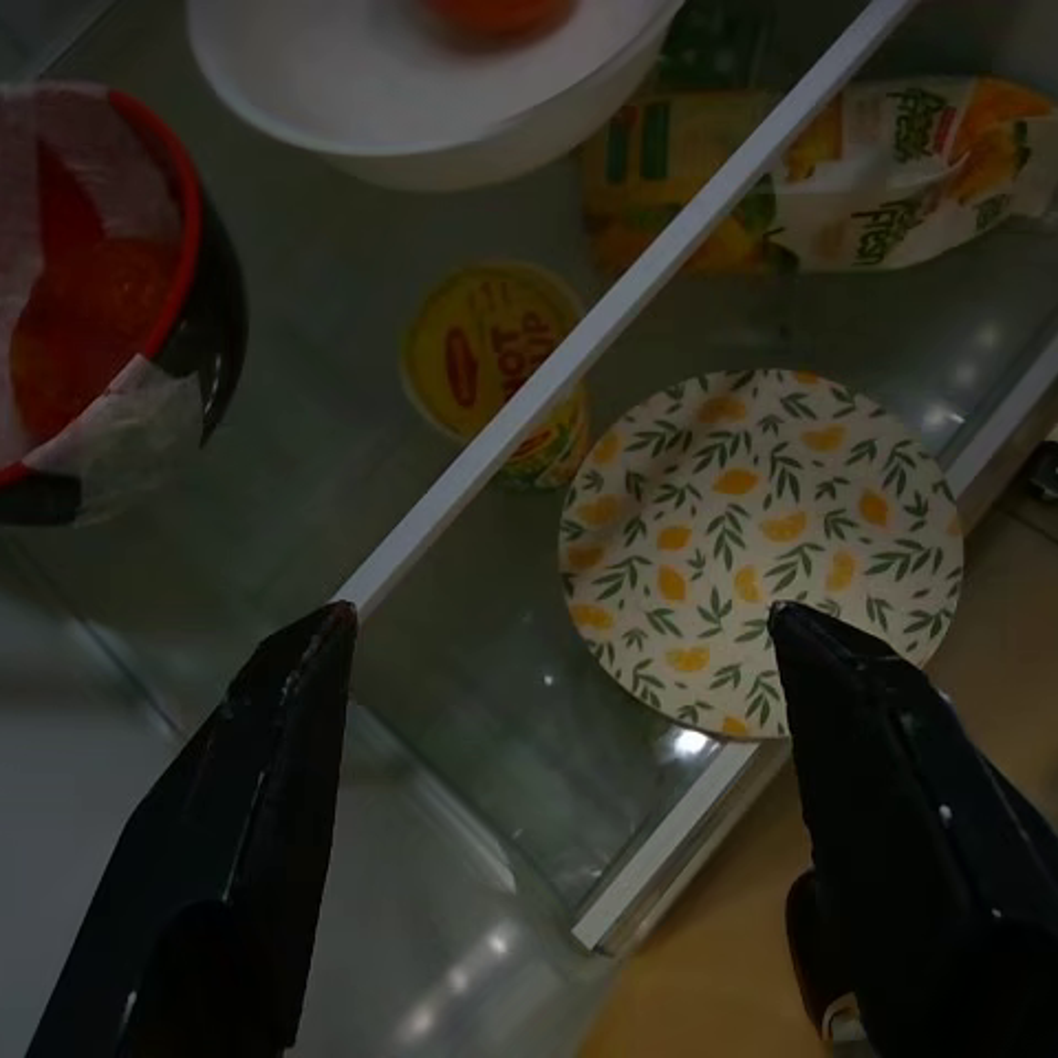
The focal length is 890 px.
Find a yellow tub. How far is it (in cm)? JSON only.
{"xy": [499, 353], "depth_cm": 31.9}
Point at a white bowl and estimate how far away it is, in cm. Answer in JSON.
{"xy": [422, 65], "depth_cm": 22.9}
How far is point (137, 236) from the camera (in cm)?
20.7
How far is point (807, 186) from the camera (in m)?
0.30
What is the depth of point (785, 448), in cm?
31.8
